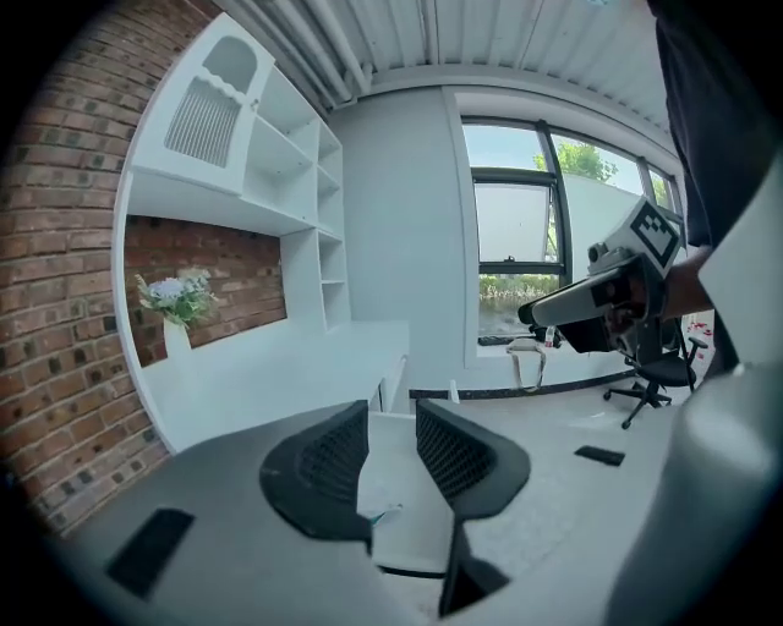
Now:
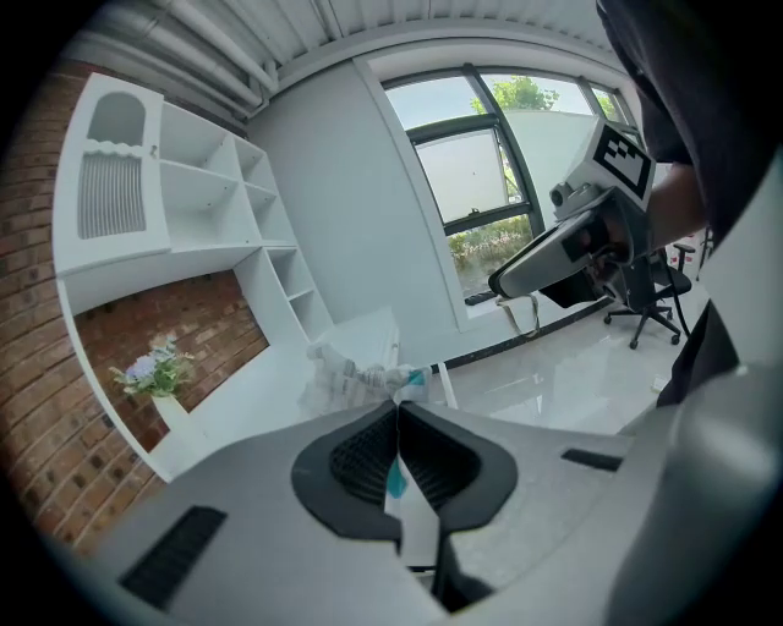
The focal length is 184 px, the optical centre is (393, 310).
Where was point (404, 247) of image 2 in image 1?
[438, 272]
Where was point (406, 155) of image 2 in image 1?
[465, 187]
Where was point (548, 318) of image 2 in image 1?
[552, 378]
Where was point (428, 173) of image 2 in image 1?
[479, 212]
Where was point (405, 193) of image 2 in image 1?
[454, 223]
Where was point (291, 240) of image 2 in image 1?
[340, 232]
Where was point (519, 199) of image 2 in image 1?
[554, 260]
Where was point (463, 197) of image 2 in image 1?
[503, 243]
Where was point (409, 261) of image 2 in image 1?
[438, 285]
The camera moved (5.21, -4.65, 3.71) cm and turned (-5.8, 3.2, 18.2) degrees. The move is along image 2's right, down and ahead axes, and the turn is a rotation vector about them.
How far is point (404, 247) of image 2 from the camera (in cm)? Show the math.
Same point in image 1: (438, 272)
Lens distortion: small
Corrected for the turn = (438, 272) rotated by (5.8, -3.2, -18.2) degrees = (411, 242)
Parallax in x = 411 - 404 = 7 px, too small to triangulate
Estimated depth ≈ 121.8 cm
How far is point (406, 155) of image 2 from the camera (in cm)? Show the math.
Same point in image 1: (465, 187)
Lens distortion: too large to triangulate
Estimated depth ≈ 104.4 cm
